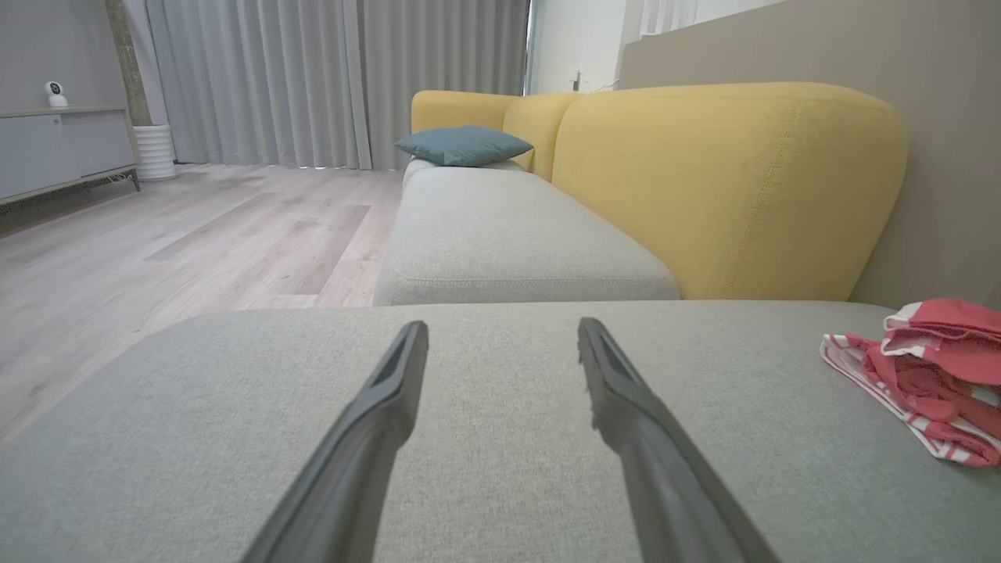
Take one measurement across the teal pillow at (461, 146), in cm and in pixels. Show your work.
Physical size ≈ 64.6 cm
Endpoints: (396, 146), (532, 146)
Size in pixels = 532 - 396 = 136 px
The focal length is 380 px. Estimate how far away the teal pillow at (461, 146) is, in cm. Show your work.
Distance = focal length · physical size / size in pixels = 380 · 64.6 / 136 = 180.5 cm
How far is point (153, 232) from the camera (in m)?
1.68
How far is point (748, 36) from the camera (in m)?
0.98
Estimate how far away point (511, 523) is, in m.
0.22
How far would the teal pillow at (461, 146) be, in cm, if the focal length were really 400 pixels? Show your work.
Distance = focal length · physical size / size in pixels = 400 · 64.6 / 136 = 190.0 cm
